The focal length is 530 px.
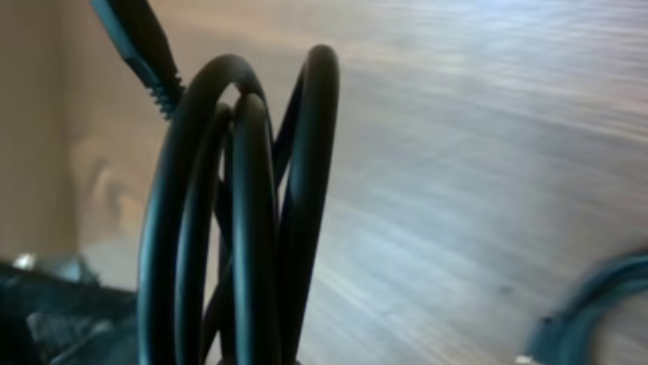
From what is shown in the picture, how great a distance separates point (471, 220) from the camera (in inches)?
10.68

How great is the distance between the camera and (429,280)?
299 millimetres

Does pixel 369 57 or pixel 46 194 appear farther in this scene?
pixel 46 194

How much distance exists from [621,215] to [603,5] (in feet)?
0.267

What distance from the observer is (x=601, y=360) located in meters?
0.237

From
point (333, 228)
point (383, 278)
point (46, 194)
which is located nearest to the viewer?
point (383, 278)

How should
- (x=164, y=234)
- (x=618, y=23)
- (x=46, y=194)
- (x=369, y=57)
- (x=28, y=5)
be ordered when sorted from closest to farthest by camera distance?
1. (x=164, y=234)
2. (x=618, y=23)
3. (x=369, y=57)
4. (x=28, y=5)
5. (x=46, y=194)

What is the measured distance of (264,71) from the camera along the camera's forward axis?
0.372 meters

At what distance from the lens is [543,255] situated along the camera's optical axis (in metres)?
0.247

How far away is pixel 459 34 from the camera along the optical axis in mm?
256

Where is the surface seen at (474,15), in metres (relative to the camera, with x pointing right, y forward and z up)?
(0.067, 0.249, 0.076)

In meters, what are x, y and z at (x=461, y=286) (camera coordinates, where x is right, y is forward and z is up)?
(0.071, 0.284, -0.055)

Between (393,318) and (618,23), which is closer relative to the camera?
(618,23)

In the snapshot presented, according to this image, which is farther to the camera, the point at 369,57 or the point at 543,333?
the point at 369,57

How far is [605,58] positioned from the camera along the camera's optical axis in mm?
214

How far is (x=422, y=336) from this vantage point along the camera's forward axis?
310 mm

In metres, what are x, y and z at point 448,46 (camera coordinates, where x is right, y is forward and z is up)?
(0.059, 0.261, 0.066)

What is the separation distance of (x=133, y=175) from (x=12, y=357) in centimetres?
43.9

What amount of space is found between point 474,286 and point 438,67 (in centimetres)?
11.3

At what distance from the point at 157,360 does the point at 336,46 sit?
26.0cm

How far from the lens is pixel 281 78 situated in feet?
1.181

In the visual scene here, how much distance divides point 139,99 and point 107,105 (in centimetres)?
10.5
